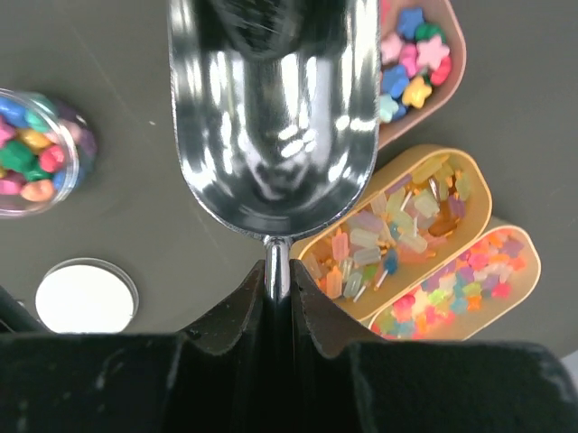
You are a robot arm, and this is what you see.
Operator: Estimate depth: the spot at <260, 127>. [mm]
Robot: 103
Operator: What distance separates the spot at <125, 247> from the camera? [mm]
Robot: 318
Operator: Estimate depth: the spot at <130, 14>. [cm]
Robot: 25.7
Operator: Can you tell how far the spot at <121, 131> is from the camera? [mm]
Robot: 284
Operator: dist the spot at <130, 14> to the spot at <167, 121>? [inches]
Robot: 3.1
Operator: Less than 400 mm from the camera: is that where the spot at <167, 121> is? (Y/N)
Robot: Y
